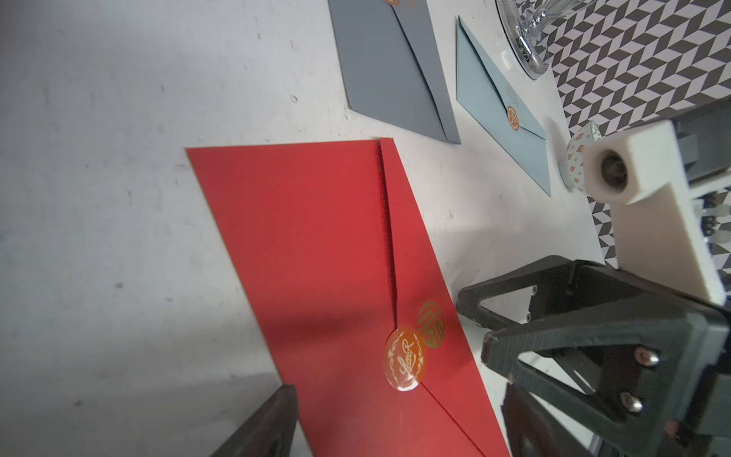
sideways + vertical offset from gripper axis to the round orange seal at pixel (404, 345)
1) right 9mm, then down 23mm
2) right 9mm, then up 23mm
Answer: 1) right 9mm, then down 23mm
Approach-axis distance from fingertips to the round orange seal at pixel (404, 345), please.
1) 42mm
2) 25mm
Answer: 1) 42mm
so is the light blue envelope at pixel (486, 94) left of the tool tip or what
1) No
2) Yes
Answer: 1) No
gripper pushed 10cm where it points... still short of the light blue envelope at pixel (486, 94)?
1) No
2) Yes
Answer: 2) Yes
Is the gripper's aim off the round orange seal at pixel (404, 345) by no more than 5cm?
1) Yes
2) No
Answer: 1) Yes
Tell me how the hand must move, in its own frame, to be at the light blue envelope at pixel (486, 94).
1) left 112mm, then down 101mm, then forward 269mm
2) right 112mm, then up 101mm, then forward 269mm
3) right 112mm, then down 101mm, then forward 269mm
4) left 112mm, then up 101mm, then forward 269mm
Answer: 2) right 112mm, then up 101mm, then forward 269mm
